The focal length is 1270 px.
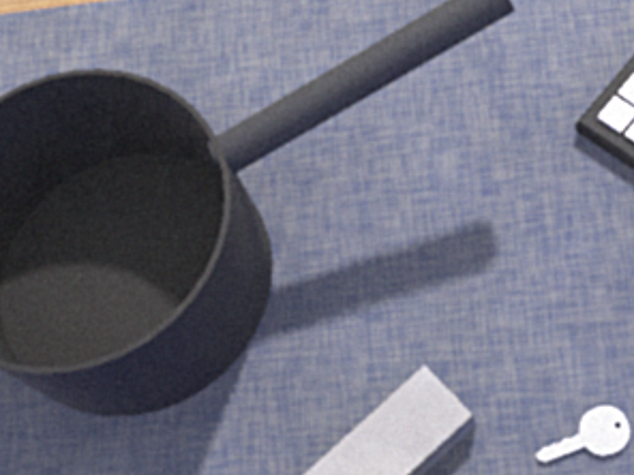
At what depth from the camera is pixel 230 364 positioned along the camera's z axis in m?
0.723

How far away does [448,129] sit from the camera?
2.470ft

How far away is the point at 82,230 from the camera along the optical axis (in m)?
0.775

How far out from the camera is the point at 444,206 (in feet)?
2.409
